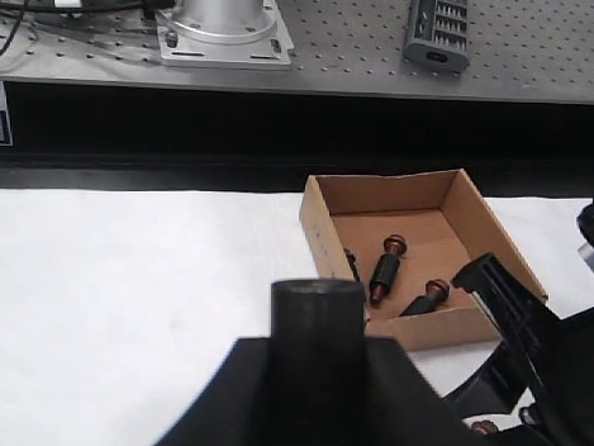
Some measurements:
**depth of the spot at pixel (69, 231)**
~49.2 cm

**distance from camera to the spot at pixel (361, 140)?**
~64.9 cm

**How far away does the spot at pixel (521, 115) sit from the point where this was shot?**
~66.8 cm

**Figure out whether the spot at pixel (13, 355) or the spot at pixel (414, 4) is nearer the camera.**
the spot at pixel (13, 355)

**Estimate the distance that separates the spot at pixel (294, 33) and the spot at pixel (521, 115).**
~25.9 cm

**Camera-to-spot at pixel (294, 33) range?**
~66.6 cm

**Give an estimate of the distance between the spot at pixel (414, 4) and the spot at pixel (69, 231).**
~47.9 cm

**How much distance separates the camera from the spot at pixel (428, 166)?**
~66.7 cm

